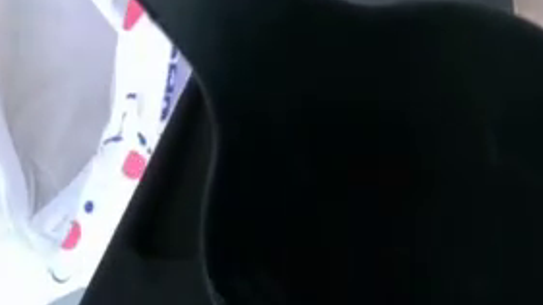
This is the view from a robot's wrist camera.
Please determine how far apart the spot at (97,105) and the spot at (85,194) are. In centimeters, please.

10.3 cm

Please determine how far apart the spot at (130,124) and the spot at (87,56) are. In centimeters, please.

11.4 cm

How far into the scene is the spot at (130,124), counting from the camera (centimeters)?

30.5 cm

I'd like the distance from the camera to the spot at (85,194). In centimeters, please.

30.8 cm

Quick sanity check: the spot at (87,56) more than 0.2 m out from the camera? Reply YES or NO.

YES

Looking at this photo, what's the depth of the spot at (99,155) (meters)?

0.313 m

